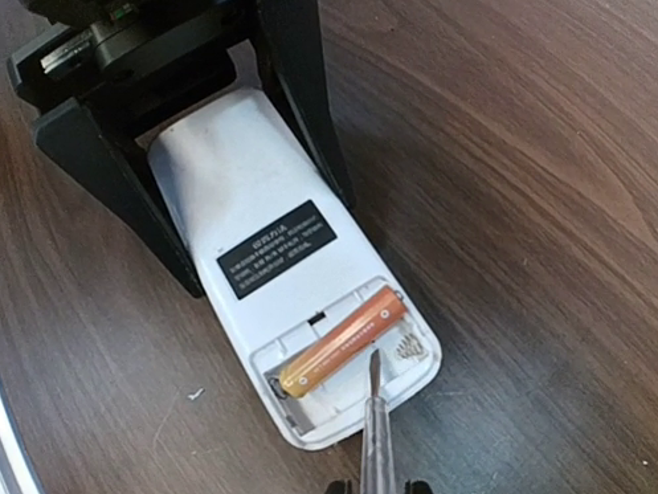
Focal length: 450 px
Give the pixel coordinates of the screwdriver.

<375, 437>

From the spot at pixel <276, 5>, how far is the spot at pixel <307, 183>? (in meters) Leave out the unit.

0.059

